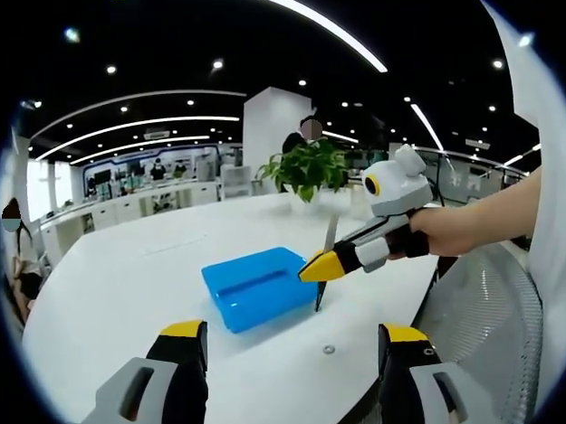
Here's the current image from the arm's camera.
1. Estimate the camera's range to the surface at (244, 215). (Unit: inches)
Its depth is about 32.6 inches.
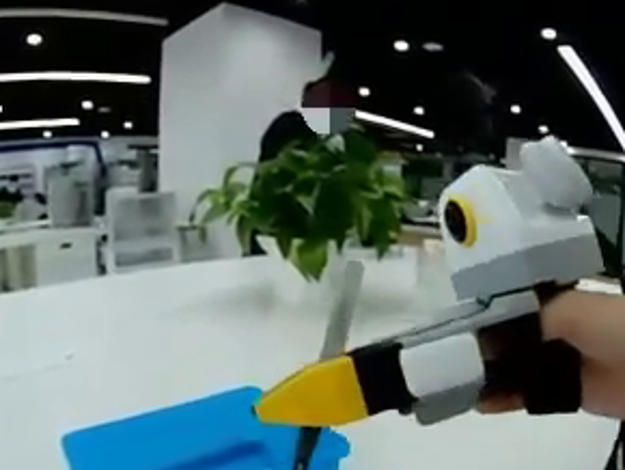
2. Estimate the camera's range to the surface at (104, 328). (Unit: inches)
Its depth is about 26.3 inches.
